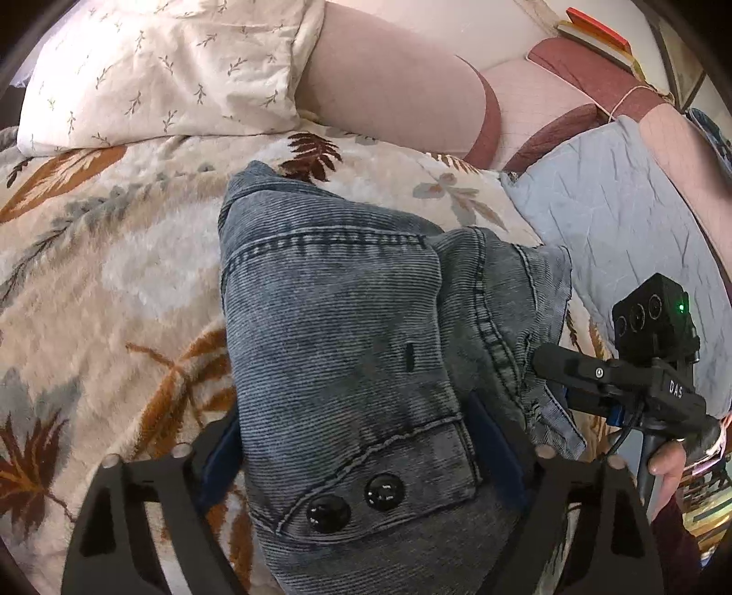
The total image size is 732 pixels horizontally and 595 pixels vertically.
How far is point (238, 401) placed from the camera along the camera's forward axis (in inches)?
3.46

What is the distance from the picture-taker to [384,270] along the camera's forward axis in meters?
0.104

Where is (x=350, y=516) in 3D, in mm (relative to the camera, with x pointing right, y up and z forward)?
(-3, -64, 72)

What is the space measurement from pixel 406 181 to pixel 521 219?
266mm

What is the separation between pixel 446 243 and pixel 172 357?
0.142 metres

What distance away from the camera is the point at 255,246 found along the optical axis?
0.096 metres

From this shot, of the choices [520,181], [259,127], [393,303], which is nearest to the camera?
[393,303]

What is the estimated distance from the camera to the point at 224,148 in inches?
8.29

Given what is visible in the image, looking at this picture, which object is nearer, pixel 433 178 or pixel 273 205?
pixel 273 205

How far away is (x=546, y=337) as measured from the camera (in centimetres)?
13.3

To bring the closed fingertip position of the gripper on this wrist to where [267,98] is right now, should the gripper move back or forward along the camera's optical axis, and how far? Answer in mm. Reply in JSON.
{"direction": "forward", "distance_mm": 64}

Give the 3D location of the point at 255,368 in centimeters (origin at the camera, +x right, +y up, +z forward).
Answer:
(-3.4, -1.7, 8.6)

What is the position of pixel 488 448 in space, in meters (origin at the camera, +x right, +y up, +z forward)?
(0.043, -0.045, 0.080)

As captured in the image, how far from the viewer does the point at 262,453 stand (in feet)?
0.253

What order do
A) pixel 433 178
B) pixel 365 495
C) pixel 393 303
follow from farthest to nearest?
pixel 433 178, pixel 393 303, pixel 365 495

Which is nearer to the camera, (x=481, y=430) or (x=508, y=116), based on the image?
(x=481, y=430)

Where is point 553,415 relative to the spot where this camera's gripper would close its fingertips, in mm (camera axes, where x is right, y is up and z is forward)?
(116, -26, 1)

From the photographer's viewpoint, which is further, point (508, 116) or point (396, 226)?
point (508, 116)

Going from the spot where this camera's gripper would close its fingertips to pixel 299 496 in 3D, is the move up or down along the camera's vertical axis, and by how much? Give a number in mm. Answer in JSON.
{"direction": "down", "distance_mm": 21}

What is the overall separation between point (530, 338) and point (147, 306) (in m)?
0.201

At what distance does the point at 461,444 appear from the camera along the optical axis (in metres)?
0.088

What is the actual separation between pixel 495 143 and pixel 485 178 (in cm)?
11.6

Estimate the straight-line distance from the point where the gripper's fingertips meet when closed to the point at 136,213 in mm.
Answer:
187

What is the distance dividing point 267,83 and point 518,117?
0.562 m

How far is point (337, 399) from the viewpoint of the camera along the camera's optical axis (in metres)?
0.086

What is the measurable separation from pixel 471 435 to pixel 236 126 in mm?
313

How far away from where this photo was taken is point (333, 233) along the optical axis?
104 millimetres
